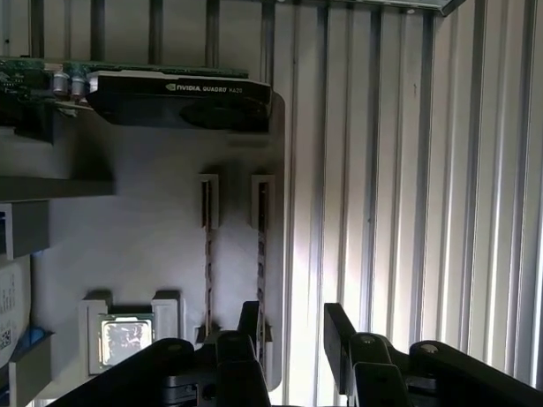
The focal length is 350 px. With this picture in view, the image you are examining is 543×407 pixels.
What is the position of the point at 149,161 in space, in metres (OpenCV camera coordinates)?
(-0.082, -0.029, 0.235)

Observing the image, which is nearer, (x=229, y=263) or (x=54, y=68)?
(x=54, y=68)

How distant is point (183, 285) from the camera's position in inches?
9.52

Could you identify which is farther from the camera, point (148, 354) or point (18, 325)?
point (18, 325)

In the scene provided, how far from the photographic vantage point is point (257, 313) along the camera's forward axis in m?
0.14

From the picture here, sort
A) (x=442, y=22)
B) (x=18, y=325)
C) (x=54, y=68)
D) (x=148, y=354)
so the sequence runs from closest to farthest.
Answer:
(x=148, y=354)
(x=54, y=68)
(x=18, y=325)
(x=442, y=22)

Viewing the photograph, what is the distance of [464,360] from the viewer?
4.02 inches

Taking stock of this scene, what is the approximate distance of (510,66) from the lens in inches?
10.38

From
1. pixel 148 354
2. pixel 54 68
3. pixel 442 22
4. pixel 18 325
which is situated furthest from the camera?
pixel 442 22

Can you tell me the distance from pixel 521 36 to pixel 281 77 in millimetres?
187

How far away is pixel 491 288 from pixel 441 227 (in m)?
0.07

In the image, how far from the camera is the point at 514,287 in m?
0.27

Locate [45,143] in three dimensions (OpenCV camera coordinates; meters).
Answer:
(-0.149, -0.040, 0.227)

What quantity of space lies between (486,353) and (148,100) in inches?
11.97

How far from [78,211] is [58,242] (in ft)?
0.08

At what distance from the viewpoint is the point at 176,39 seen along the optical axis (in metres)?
0.24

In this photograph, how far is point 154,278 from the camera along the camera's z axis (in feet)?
0.79

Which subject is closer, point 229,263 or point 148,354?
point 148,354

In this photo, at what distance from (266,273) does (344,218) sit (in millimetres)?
69

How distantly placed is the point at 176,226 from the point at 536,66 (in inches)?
11.61

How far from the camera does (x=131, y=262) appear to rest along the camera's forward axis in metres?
0.24

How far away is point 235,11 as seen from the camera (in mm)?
241

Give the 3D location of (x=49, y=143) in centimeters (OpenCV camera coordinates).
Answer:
(-14.7, -4.0, 22.7)
